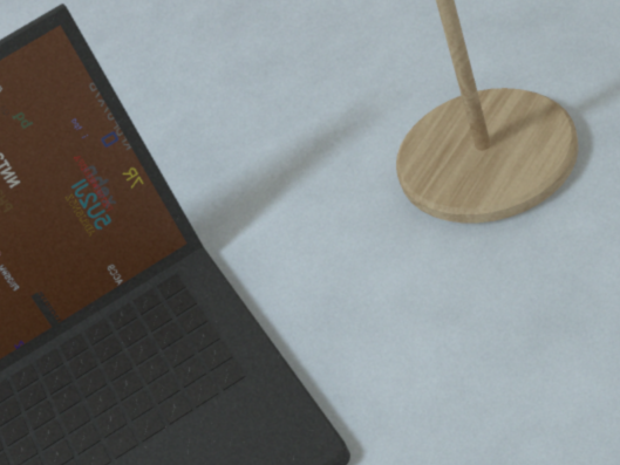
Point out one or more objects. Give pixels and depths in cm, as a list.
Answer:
- laptop [7,312]: 71.8 cm

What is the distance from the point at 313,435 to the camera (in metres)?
0.624

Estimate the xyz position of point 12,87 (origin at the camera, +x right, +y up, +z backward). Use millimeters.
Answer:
(-181, 89, -663)

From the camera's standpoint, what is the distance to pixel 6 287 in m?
0.711

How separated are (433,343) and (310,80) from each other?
28.9 centimetres

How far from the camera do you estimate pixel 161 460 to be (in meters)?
0.643

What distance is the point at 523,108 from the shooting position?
75.3cm

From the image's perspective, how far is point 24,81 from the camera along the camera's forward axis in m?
0.665

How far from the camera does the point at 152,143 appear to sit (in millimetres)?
874

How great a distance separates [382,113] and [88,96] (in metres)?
0.232

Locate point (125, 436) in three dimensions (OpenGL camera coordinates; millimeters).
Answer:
(-111, -123, -662)

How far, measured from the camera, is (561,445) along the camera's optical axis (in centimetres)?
58.9

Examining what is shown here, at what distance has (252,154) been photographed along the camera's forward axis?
0.828 meters
